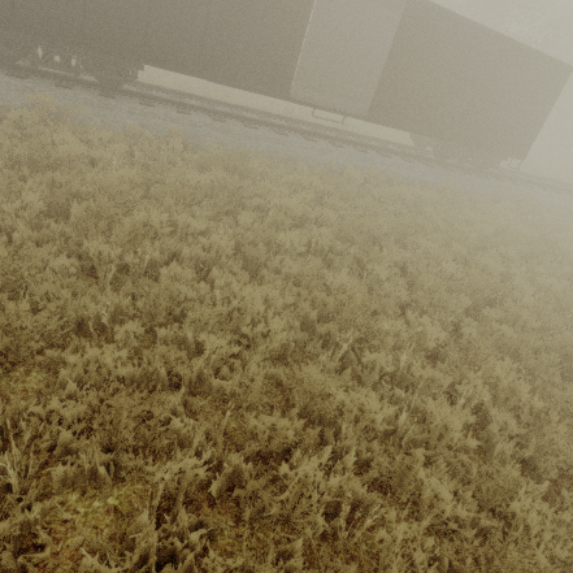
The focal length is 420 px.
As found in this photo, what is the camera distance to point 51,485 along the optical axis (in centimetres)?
349

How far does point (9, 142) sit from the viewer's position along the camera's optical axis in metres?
7.55

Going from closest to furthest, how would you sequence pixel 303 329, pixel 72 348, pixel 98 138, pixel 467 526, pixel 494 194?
pixel 467 526, pixel 72 348, pixel 303 329, pixel 98 138, pixel 494 194

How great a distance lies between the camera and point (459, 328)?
716cm

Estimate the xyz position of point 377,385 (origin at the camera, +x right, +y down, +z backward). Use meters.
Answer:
(1.17, 1.23, -5.40)

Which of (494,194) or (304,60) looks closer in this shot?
(304,60)

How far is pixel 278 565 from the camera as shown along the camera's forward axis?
10.6ft

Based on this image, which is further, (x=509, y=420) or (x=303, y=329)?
(x=303, y=329)

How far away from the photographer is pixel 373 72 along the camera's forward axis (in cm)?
1524

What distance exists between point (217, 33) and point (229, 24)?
37 cm

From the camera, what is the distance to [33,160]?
284 inches

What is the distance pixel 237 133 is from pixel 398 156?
6683 mm

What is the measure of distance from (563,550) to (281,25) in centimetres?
1154

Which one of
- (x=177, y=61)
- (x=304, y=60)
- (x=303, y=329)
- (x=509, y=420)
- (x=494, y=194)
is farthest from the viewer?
(x=494, y=194)

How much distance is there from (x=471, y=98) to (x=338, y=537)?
14348 mm

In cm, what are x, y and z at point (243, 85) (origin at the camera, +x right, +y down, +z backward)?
(-116, -553, -1091)

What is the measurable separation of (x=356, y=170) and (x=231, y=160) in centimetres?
408

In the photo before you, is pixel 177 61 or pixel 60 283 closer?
pixel 60 283

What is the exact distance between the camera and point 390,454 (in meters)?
4.21

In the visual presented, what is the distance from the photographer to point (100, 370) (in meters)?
4.10

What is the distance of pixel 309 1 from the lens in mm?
10169

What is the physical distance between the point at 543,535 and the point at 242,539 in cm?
252

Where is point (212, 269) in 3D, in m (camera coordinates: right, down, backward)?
(-1.07, -0.27, -6.14)
